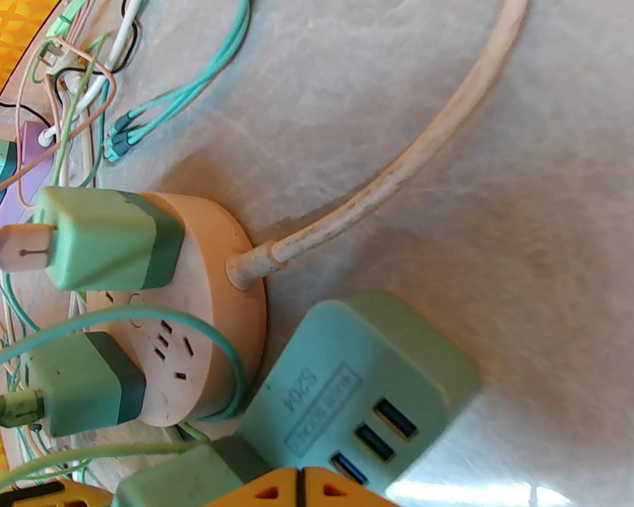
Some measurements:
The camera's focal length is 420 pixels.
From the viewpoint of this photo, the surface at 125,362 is 156 mm away.
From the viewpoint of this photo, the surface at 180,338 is 143 mm away.
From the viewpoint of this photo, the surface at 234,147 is 169 mm away.
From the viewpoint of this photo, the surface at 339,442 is 102 mm away.
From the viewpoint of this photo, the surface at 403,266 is 128 mm away.
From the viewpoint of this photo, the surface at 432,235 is 123 mm away.
